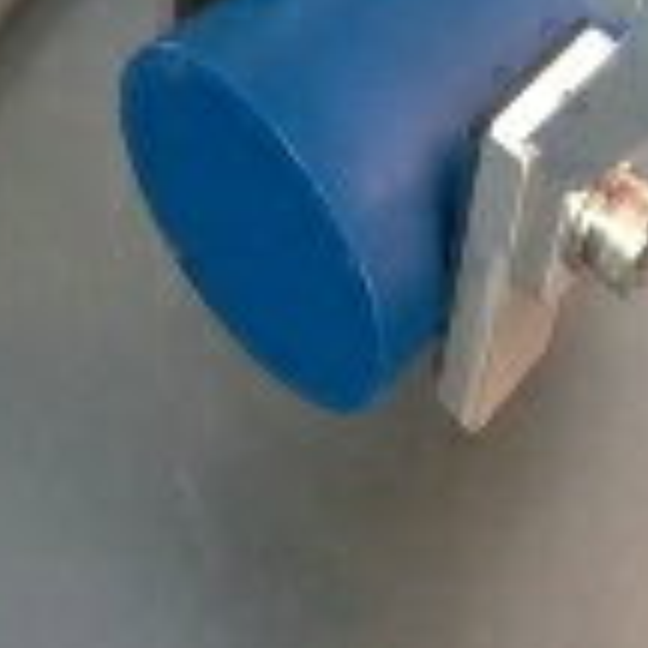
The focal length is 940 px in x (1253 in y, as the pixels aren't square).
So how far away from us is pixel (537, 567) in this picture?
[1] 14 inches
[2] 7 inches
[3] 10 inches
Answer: 2
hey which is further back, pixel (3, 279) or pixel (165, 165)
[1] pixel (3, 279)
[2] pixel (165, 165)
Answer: 1
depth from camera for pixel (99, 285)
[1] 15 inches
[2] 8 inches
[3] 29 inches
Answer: 2
